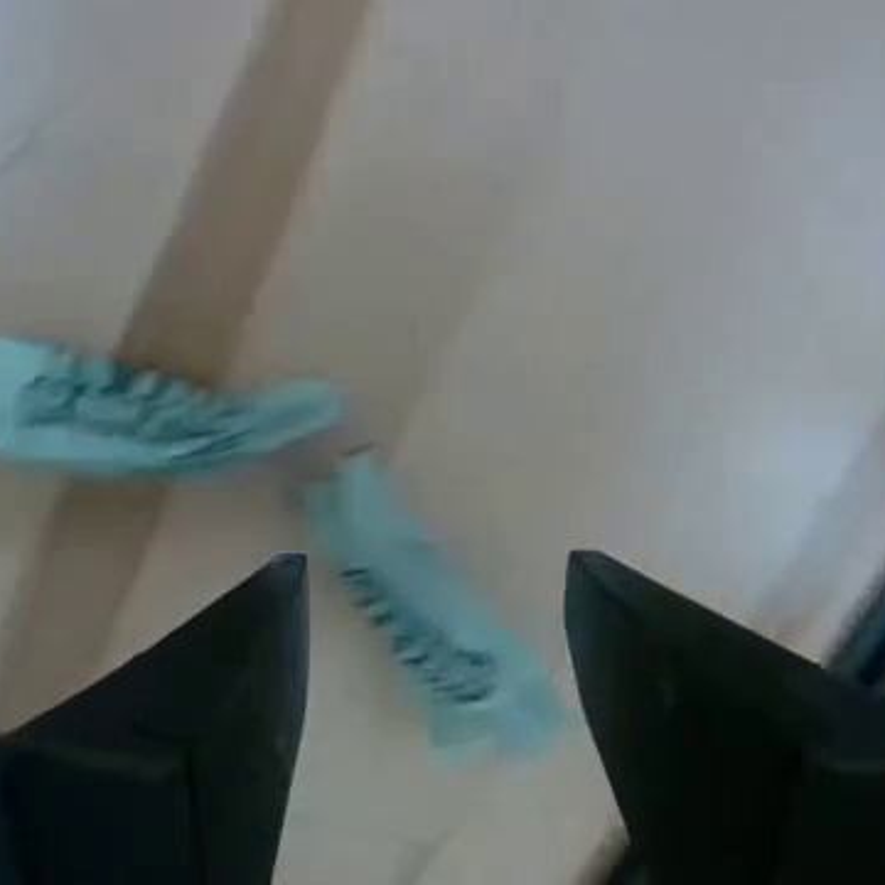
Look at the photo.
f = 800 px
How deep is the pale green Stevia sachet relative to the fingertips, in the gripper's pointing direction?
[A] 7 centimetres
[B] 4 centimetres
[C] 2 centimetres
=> [C] 2 centimetres
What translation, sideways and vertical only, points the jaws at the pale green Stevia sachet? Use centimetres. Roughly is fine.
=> 0 centimetres left / 2 centimetres down.
